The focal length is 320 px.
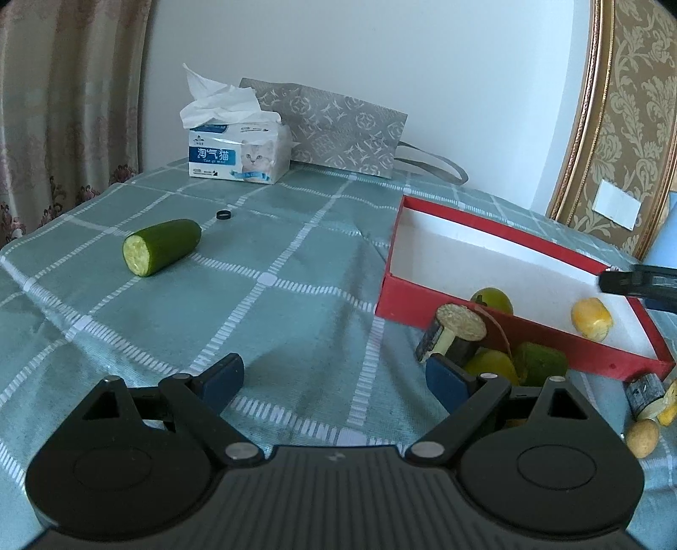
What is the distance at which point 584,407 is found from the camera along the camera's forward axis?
0.220ft

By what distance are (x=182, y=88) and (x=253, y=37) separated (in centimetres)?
27.8

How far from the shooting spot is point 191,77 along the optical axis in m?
0.345

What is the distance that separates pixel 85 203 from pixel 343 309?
35.6 cm

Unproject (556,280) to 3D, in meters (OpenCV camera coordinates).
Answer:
(0.264, -0.003, 0.314)

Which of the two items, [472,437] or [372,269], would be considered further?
[372,269]

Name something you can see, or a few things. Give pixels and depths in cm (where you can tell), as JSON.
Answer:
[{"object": "red box", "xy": [422, 302], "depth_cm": 20.2}, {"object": "green fruit", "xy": [493, 299], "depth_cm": 20.5}, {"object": "small potato", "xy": [641, 438]}, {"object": "tissue pack", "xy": [238, 154], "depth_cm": 38.3}, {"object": "grey patterned bag", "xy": [338, 132], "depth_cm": 48.0}, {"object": "small black ring", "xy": [223, 214]}]

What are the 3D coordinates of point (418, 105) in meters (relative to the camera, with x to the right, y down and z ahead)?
(0.204, -0.440, 0.683)

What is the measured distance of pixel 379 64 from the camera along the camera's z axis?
0.648 meters

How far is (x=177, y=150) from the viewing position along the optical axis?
870mm

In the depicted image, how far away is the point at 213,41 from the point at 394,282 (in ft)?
3.048

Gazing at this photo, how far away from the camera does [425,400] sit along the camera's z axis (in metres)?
0.163

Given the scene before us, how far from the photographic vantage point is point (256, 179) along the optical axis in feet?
1.325

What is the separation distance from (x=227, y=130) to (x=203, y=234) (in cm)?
19.0

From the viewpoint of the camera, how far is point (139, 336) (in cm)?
16.2

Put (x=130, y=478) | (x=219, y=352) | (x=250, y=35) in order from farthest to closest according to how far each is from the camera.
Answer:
(x=250, y=35) → (x=219, y=352) → (x=130, y=478)

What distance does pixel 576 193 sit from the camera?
601 mm

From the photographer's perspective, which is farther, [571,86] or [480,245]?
[571,86]
